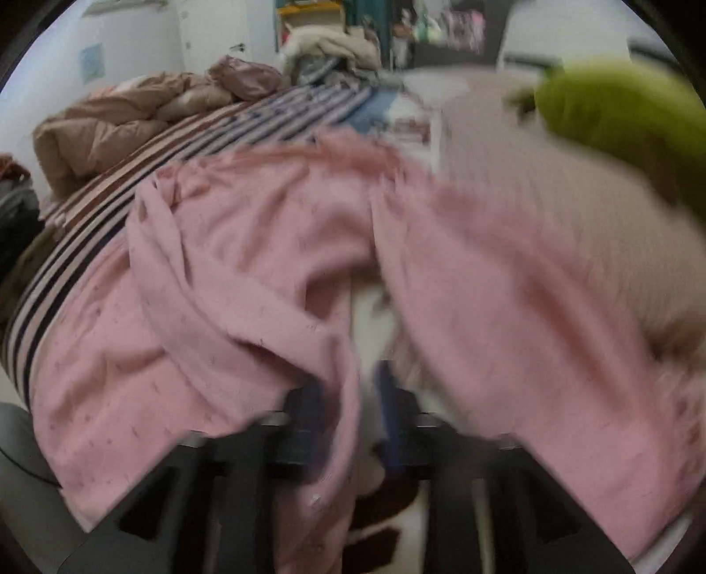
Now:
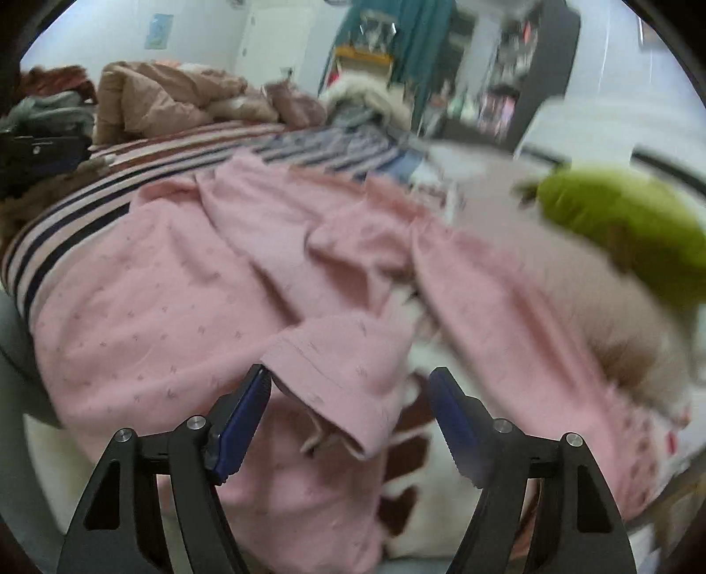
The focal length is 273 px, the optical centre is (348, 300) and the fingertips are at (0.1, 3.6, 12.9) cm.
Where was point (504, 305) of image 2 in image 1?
[514, 303]
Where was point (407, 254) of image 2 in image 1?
[368, 236]
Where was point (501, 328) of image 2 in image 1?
[512, 345]
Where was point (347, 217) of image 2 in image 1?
[297, 197]
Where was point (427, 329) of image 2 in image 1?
[401, 360]
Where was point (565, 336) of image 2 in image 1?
[609, 327]
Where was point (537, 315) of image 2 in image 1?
[566, 306]
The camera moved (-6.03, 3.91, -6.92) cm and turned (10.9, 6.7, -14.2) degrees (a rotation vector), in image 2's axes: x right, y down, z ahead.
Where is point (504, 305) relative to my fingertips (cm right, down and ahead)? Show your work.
In image 1: (514, 303)
Lens distortion: large, but it has little effect on this depth
With the camera's turn undone = (514, 303) rotated by (-10.9, -6.7, 14.2) degrees = (466, 390)
Disparity in y = 390 - 305 = 85 px
Pixels from centre = 390 - 300 = 90 px
Depth = (focal length * move down - pixels from centre * move ahead) / disparity = (273 * 3.91 - 90 * (-6.92)) / 85 = (1067.43 - (-622.8)) / 85 = 1690.23 / 85 = 19.9 cm
Right of the camera ≈ 12.9 cm
Down from the camera ≈ 0.4 cm
Offset = (right, down, depth) - fingertips = (12.9, 0.4, 19.9) - (0.1, 3.6, 12.9) = (12.8, -3.2, 7.0) cm
Between the fingers? no
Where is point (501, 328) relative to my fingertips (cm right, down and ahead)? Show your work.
In image 1: (512, 345)
Lens distortion: large, but it has little effect on this depth
With the camera's turn undone = (512, 345) rotated by (-10.9, -6.7, 14.2) degrees = (458, 432)
Disparity in y = 432 - 328 = 104 px
Pixels from centre = 432 - 300 = 132 px
Depth = (focal length * move down - pixels from centre * move ahead) / disparity = (273 * 3.91 - 132 * (-6.92)) / 104 = (1067.43 - (-913.44)) / 104 = 1980.87 / 104 = 19.0 cm
Right of the camera ≈ 12.1 cm
Down from the camera ≈ 2.2 cm
Offset = (right, down, depth) - fingertips = (12.1, 2.2, 19.0) - (0.1, 3.6, 12.9) = (12.0, -1.4, 6.1) cm
Between the fingers? no
